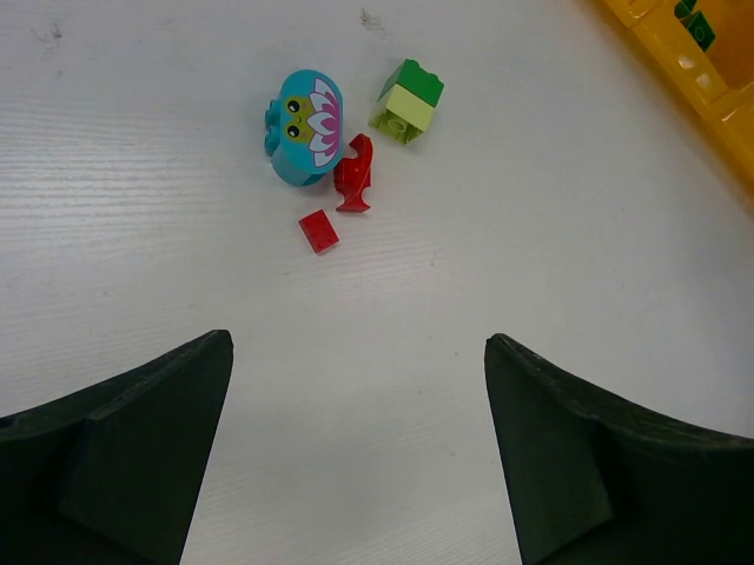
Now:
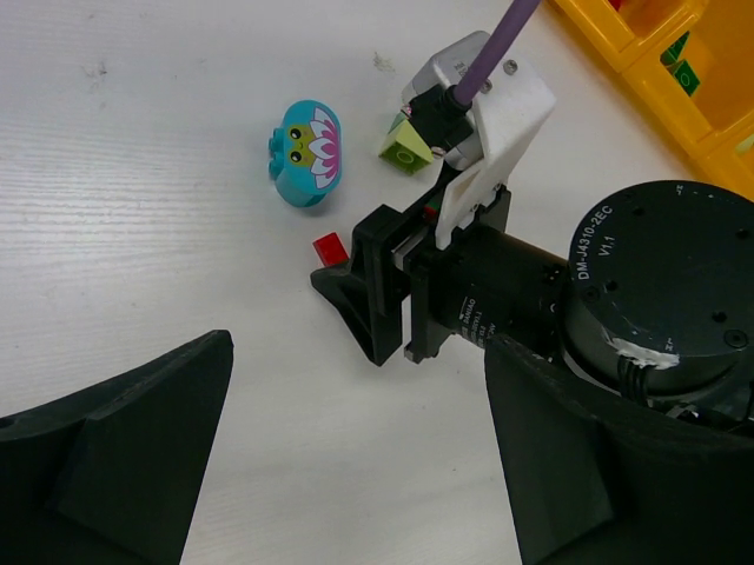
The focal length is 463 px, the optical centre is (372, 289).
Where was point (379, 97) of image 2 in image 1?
[368, 59]
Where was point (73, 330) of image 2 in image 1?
[41, 322]
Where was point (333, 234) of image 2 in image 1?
[321, 212]
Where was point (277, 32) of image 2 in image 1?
out of view
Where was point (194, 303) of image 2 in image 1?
[172, 289]
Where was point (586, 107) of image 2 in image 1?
[591, 67]
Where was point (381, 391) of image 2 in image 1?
[375, 376]
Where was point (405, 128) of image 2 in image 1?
[396, 95]
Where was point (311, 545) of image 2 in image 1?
[305, 536]
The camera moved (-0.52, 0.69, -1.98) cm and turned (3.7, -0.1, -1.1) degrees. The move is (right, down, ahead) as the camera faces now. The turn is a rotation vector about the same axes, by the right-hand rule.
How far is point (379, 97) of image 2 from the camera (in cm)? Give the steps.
Same point in image 1: (368, 59)
Lens distortion: small
Corrected for the turn = (368, 59) rotated by (-3.7, 0.1, 1.1) degrees = (373, 95)
Parallax in x = 373 - 379 = -6 px, too small to triangulate
Depth ≈ 35.0 cm
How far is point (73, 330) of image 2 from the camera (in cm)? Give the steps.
Same point in image 1: (41, 322)
Lens distortion: small
Corrected for the turn = (41, 322) rotated by (-3.7, 0.1, 1.1) degrees = (39, 346)
Parallax in x = 39 - 73 = -34 px
Pixels from centre = 39 - 372 = -333 px
Depth = (focal length × move right - pixels from centre × move ahead) / parallax = (463 × (-0.52) - (-333) × (-1.98)) / (-34) = (-240.76 - 659.34) / (-34) = -900.1 / (-34) = 26.5 cm
